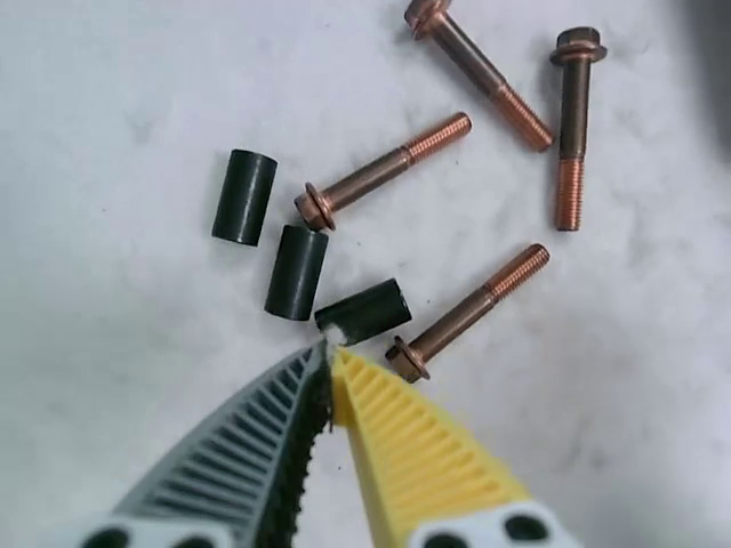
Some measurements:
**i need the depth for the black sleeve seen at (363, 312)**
About 175 mm.

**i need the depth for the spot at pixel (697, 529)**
About 199 mm.

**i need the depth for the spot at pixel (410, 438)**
About 99 mm.

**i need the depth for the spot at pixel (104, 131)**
About 188 mm.

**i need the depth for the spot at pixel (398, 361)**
About 181 mm.

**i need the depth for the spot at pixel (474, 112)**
About 187 mm.

